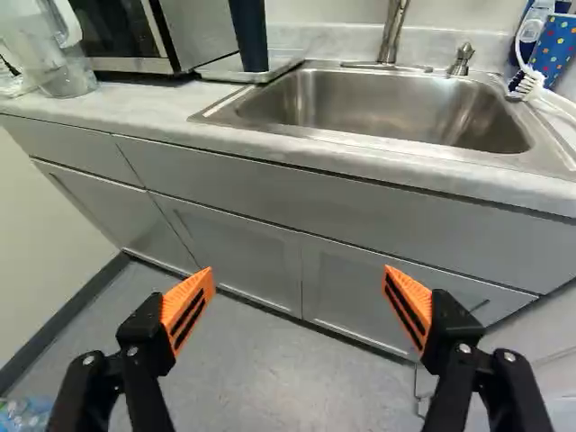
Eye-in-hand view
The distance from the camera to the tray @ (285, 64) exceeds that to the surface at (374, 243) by 18 cm.
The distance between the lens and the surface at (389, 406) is 77 cm.
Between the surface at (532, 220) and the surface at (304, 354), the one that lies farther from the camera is the surface at (304, 354).
